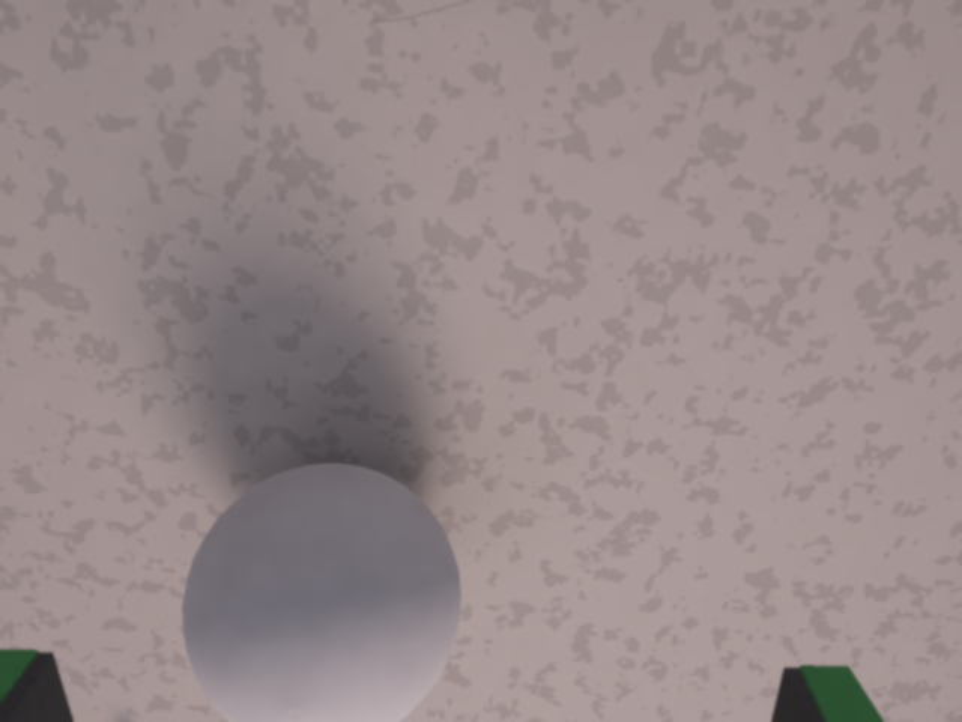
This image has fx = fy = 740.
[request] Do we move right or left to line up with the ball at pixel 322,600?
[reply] left
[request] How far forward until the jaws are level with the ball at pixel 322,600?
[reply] roughly 4.7 centimeters
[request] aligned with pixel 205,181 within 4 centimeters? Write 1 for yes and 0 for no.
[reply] 0
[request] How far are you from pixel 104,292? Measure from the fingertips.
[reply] roughly 14.5 centimeters
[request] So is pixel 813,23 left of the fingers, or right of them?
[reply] right
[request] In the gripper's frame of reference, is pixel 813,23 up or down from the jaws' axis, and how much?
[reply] 9.3 centimeters up
